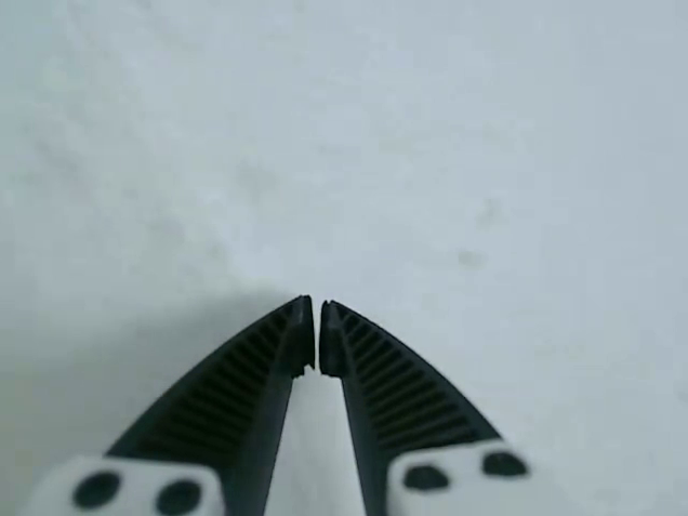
| sensor-to-surface at (505,250) distance | 18.6 cm. |
| viewer distance to the surface at (317,132) | 16.5 cm. |
| the surface at (28,306)/the surface at (427,119) closer to camera | The surface at (28,306). |
| camera range to the surface at (412,123) | 17.5 cm. |
| estimated depth of the surface at (104,334) | 15.1 cm. |
| measured depth of the surface at (425,35) | 17.5 cm. |
| point-to-point distance the surface at (425,35)–the surface at (28,306) | 15.7 cm. |
